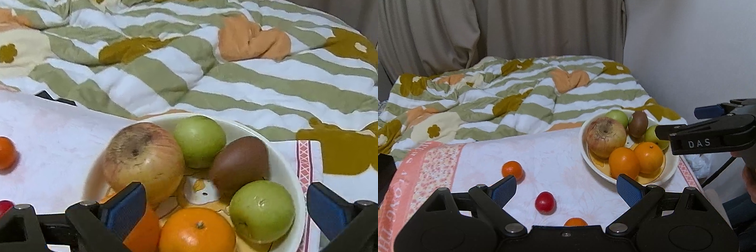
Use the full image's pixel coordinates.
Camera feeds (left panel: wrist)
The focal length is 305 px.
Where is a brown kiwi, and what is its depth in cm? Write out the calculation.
Pixel: (240, 164)
Edge pixels: (211, 182), (267, 150)
Apparent span = sqrt((267 - 211)^2 + (182 - 150)^2) = 64 px
Real span ≈ 5.9 cm
Depth = focal length * real span / apparent span = 305 * 5.9 / 64 = 28.1 cm
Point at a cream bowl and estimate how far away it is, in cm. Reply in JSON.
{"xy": [291, 178], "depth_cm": 27.8}
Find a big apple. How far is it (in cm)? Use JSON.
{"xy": [143, 164], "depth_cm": 23.4}
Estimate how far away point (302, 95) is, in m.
0.723
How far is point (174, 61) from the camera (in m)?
0.702
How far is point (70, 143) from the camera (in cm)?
31.5
